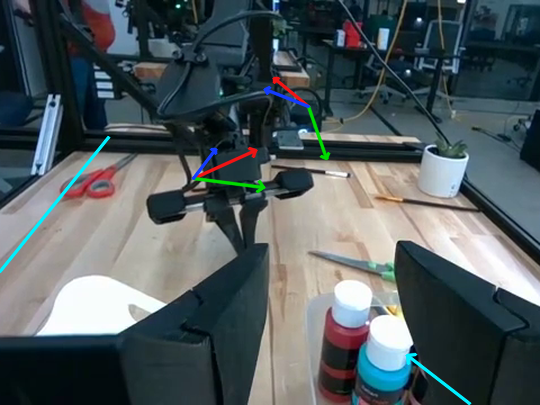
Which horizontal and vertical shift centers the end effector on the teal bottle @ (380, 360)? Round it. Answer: Right: 4 cm, down: 12 cm.
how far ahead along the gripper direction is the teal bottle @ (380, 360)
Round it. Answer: 8 cm.
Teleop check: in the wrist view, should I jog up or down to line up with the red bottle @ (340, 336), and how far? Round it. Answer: Down: 12 cm.
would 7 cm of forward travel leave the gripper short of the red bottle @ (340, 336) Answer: Yep.
